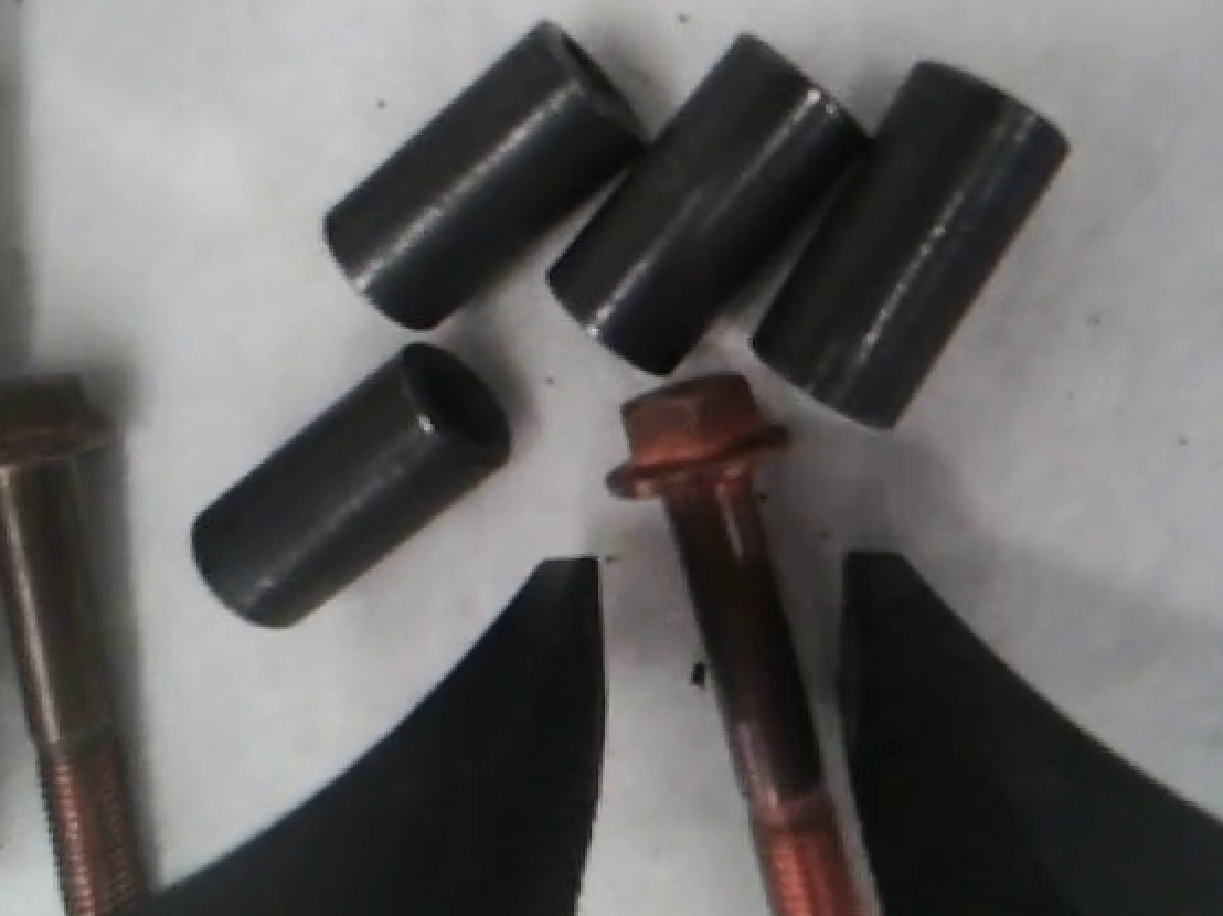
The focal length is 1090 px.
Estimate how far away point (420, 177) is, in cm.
11.1
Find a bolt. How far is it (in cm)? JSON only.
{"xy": [698, 435], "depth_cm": 11.3}
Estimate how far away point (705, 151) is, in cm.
10.7
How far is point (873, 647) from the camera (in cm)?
10.1
